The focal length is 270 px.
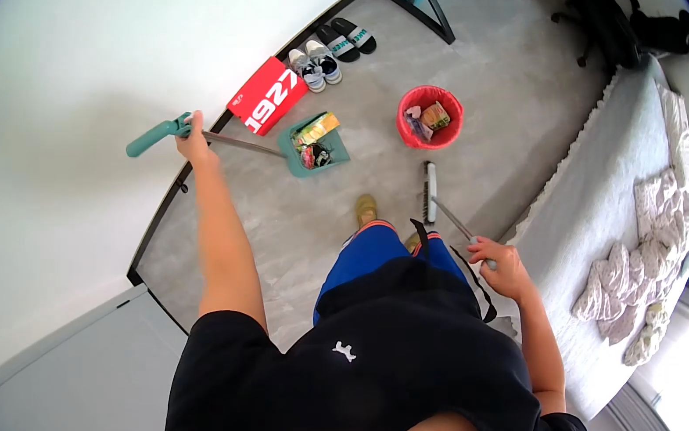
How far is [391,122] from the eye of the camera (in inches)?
48.24

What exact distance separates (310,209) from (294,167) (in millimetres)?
222

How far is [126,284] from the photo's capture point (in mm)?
1394

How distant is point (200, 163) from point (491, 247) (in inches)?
20.29

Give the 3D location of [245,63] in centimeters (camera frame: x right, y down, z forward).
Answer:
(-49.5, -77.3, 113.8)

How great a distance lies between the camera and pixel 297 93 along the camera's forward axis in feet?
3.852

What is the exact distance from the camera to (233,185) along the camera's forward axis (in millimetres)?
1358

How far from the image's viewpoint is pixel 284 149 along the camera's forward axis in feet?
3.795

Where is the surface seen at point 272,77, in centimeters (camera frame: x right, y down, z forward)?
(-34.2, -66.0, 113.0)

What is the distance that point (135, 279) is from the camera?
1439 mm

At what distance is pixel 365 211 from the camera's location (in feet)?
4.198

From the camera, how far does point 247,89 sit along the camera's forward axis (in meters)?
1.152

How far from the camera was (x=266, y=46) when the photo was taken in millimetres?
1126

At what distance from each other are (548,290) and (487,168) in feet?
2.278

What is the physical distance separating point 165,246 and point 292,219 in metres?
0.860

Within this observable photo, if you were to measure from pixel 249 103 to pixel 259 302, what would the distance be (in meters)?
1.105

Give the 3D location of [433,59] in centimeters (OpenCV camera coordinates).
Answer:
(45.6, -79.3, 114.9)
